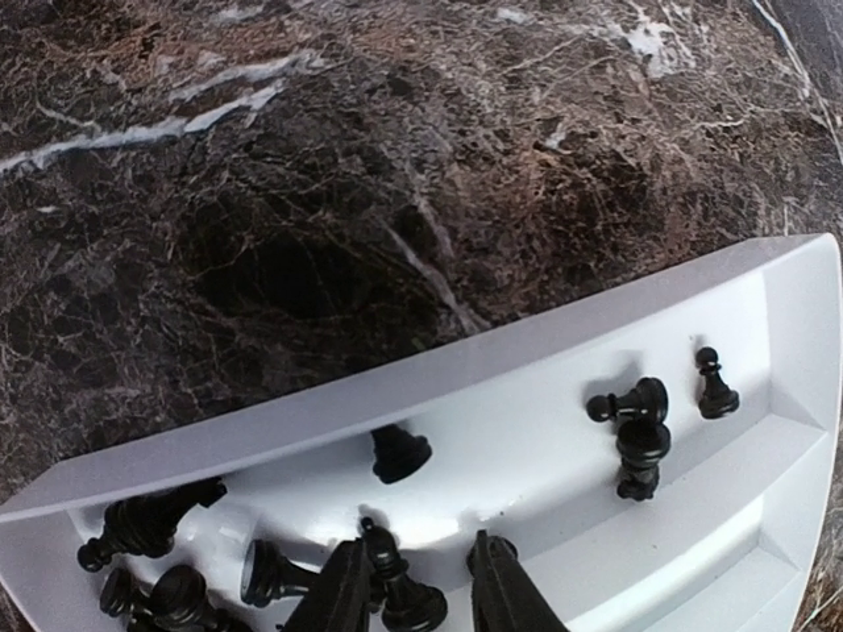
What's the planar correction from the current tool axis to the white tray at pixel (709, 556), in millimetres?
right: 132, down: 74
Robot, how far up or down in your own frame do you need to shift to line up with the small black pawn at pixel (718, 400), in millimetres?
up: 9
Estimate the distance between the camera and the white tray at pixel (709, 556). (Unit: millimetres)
154
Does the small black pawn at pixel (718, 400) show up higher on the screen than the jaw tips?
yes
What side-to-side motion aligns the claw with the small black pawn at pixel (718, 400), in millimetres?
right: 102
